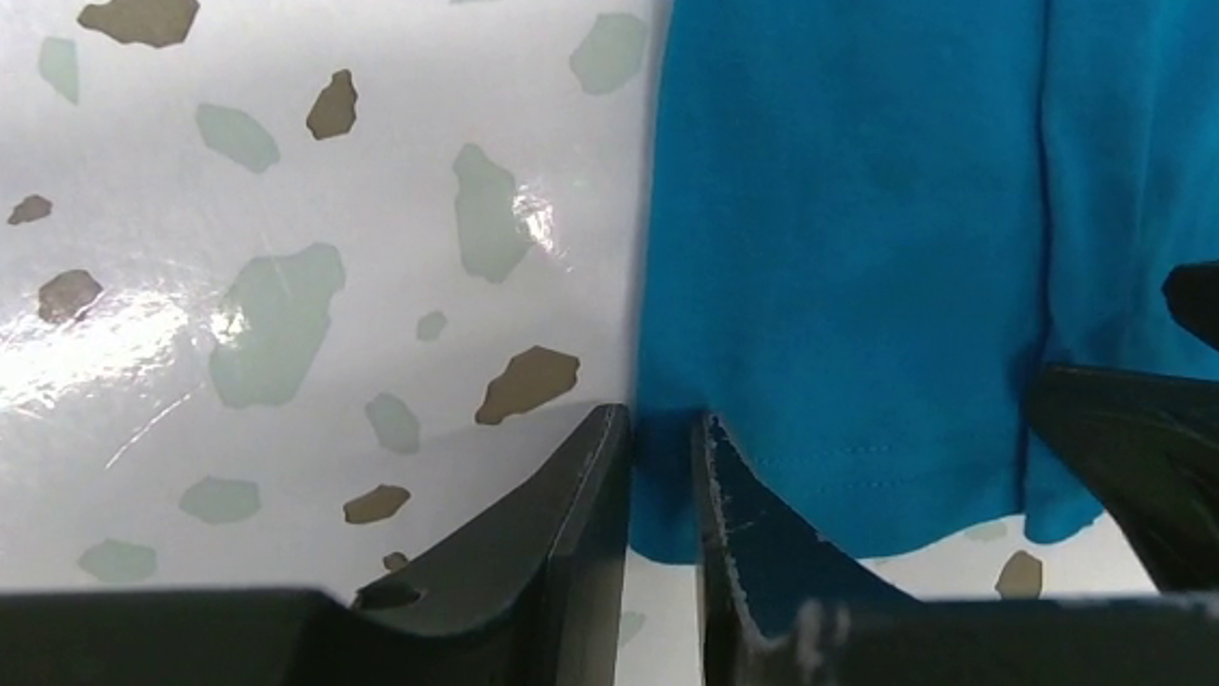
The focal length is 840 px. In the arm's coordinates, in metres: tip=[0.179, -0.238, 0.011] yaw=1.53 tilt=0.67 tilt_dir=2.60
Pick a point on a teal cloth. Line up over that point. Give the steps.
Teal cloth: at (1023, 31)
Where the gripper would land: (654, 421)
Error right in the image: about 0.072 m
Error up in the image: about 0.068 m
Image right, in the arm's axes = (cos(yaw), sin(yaw)) = (cos(1.53), sin(1.53)) = (0.041, 0.999)
Image up, in the arm's axes = (-sin(yaw), cos(yaw)) = (-0.999, 0.041)
Move = error right * image right + error up * image up = 0.072 * (0.041, 0.999) + 0.068 * (-0.999, 0.041) = (-0.065, 0.075) m
Target = tip + move = (0.179, -0.238) + (-0.065, 0.075) = (0.114, -0.163) m
Distance to move = sqrt((-0.065)^2 + 0.075^2) = 0.099 m
Lined up before moving (within 0.02 m)? 0.099 >= 0.02, so no
